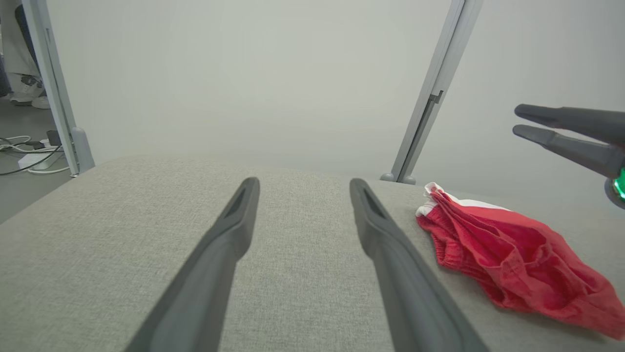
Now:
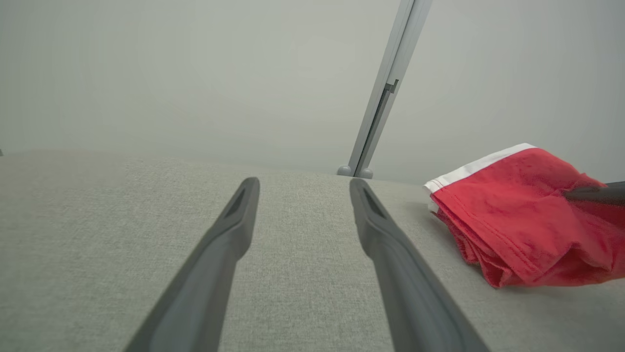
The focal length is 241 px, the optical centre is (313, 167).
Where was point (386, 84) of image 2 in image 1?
[431, 95]
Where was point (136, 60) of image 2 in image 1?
[208, 79]
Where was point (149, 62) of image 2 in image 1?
[219, 80]
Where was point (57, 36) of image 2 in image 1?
[146, 59]
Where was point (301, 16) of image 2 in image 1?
[352, 36]
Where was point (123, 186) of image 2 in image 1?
[218, 184]
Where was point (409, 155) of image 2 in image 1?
[453, 163]
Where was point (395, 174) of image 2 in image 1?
[438, 181]
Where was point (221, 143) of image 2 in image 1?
[275, 150]
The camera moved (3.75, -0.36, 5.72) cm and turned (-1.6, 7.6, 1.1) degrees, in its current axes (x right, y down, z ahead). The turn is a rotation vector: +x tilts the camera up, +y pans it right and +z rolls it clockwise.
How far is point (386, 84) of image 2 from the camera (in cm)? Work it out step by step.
Same point in image 1: (431, 95)
Lens distortion: small
Without the rotation = (431, 95) rotated by (1.6, -7.6, -1.1) degrees = (393, 90)
Parallax in x = 393 - 386 = 7 px, too small to triangulate
Estimated depth: about 63.0 cm
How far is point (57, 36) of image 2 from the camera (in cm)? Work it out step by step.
Same point in image 1: (146, 59)
Lens distortion: too large to triangulate
Estimated depth: about 49.4 cm
